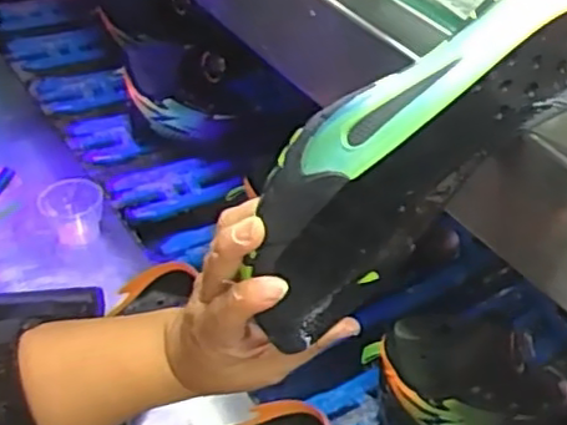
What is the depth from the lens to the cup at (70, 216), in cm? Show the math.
Opposite edges: (72, 178), (72, 247)
Actual span parallel to the image plane ≈ 7.6 cm
Span in pixels = 247 − 178 = 69 px
Focal length ≈ 760 px
Depth = focal length × actual span ÷ span in pixels = 760 × 7.6 ÷ 69 = 83.7 cm
